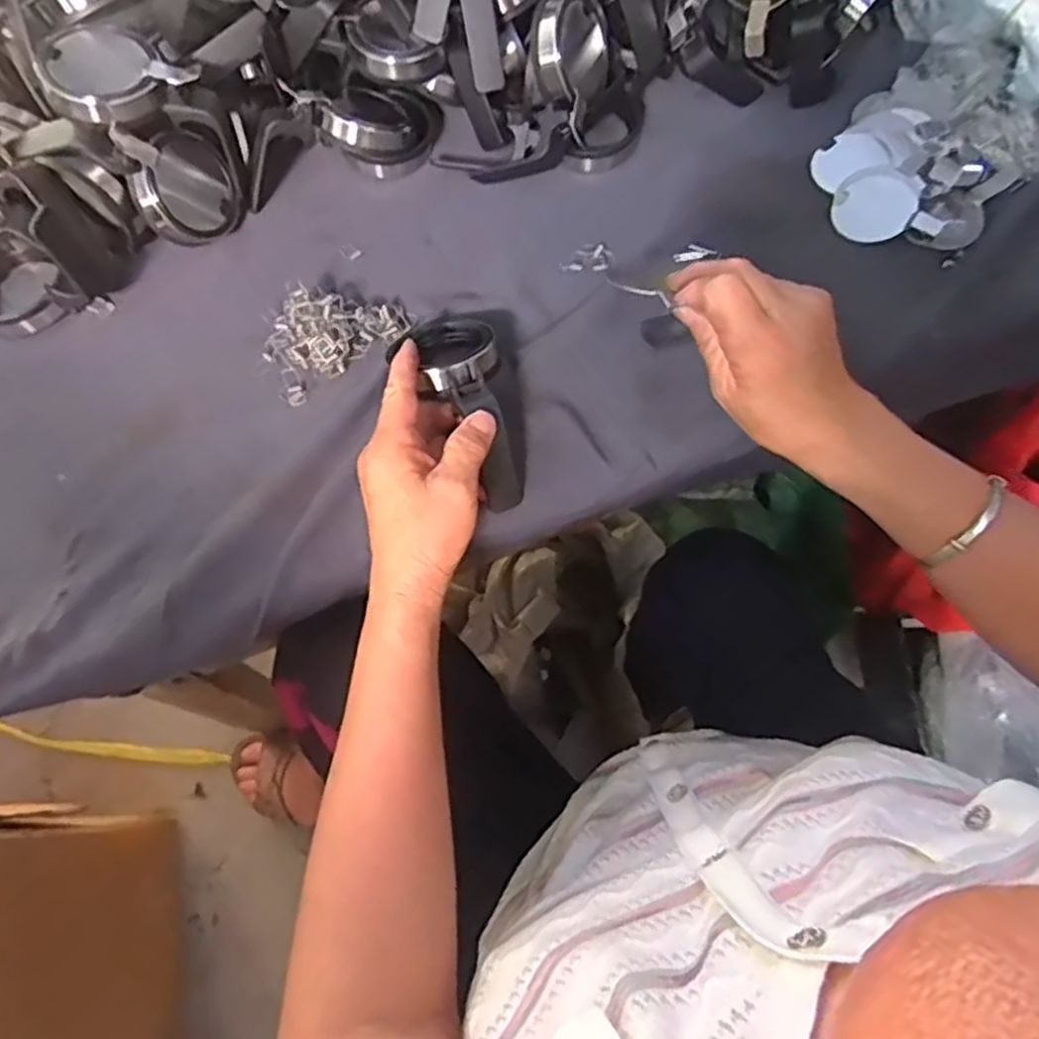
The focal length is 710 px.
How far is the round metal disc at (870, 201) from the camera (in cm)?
52.3
